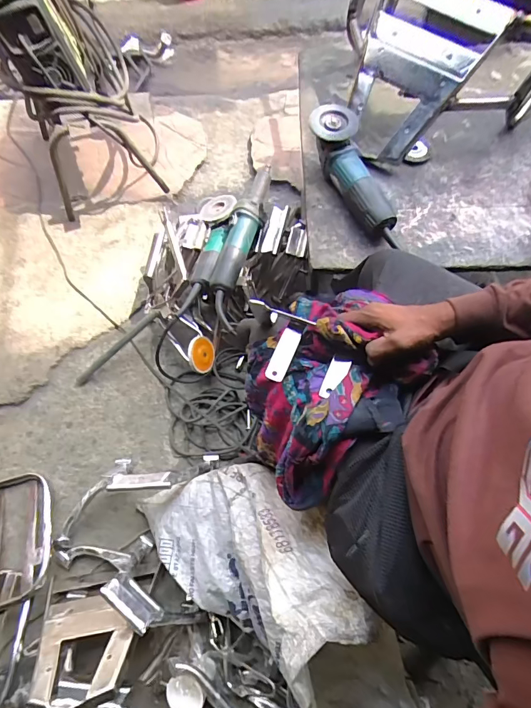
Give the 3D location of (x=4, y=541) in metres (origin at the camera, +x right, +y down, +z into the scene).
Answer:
(-0.654, 0.475, 0.949)

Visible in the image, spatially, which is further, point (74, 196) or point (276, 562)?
point (74, 196)

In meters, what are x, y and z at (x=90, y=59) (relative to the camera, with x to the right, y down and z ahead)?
(-0.566, -0.947, 1.369)

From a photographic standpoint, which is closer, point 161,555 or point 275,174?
point 161,555

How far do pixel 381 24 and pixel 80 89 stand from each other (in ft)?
2.494

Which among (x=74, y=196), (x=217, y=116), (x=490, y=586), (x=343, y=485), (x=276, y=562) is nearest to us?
(x=490, y=586)

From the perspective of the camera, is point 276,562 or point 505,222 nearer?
point 276,562

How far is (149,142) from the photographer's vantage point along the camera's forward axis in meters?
1.475

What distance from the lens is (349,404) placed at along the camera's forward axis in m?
0.468

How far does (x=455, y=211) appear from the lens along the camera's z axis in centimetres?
84.4

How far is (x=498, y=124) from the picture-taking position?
98.1 centimetres

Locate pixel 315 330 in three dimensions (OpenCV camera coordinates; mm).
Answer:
(69, -29, 525)

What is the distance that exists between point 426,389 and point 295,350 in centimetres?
17.9

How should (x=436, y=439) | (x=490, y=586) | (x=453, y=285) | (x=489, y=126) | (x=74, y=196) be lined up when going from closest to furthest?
1. (x=490, y=586)
2. (x=436, y=439)
3. (x=453, y=285)
4. (x=489, y=126)
5. (x=74, y=196)

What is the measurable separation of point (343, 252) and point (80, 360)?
2.658ft

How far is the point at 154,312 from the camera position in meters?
1.069

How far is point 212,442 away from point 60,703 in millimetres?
578

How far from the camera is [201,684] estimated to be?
705 millimetres

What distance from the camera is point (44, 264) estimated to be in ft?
4.153

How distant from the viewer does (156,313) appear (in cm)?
107.0

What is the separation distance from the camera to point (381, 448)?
45.0cm

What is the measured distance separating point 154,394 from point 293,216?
2.381 ft

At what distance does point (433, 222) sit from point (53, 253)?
3.681ft
